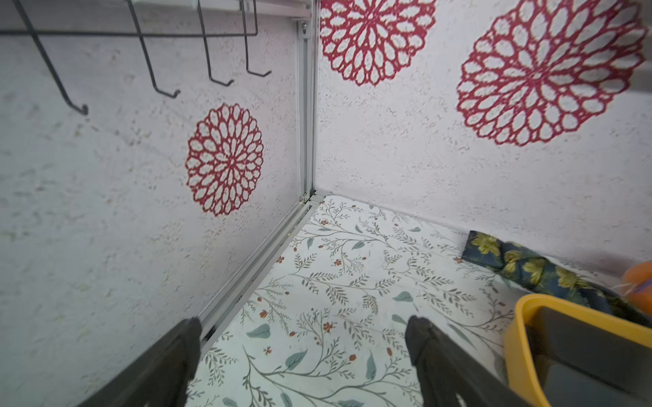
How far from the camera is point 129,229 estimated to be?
25.7 centimetres

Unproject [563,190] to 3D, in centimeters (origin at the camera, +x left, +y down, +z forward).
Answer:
(-44.1, -1.9, 39.7)

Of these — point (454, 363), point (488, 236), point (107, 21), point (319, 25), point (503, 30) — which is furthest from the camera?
point (319, 25)

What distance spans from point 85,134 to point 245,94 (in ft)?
0.699

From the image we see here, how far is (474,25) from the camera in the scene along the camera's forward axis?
1.167ft

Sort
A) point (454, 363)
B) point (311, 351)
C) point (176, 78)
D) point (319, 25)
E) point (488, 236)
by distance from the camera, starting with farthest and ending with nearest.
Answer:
point (319, 25) → point (488, 236) → point (311, 351) → point (176, 78) → point (454, 363)

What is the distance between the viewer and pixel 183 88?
27.2 centimetres

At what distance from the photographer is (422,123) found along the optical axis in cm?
44.9

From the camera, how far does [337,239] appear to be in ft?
1.509

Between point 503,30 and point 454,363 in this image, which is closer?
point 454,363

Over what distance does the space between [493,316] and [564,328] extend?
0.079 meters

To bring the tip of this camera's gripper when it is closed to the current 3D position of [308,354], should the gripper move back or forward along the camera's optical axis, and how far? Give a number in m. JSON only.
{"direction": "forward", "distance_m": 0.198}

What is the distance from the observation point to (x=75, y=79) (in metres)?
0.187

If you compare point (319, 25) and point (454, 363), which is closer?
point (454, 363)

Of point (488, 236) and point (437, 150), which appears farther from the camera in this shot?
point (437, 150)

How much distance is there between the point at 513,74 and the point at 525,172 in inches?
6.42

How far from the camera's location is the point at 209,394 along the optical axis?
261 mm

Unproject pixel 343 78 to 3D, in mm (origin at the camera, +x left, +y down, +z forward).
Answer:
(-69, -243, 479)

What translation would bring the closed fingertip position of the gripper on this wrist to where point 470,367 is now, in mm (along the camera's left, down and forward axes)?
(-44, -8, -33)

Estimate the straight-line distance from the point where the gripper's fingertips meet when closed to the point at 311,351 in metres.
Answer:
0.241

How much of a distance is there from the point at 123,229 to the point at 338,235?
1.125 feet

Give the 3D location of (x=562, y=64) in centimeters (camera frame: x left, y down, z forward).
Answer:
(-37.1, -18.9, 33.5)

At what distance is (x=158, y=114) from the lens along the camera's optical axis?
0.253 m

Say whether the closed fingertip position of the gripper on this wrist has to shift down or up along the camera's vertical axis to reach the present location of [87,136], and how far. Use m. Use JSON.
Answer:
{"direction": "up", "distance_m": 0.105}

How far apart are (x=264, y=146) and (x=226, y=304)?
0.880 feet

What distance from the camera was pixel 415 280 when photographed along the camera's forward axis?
0.386 m

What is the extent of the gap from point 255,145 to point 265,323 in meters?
0.277
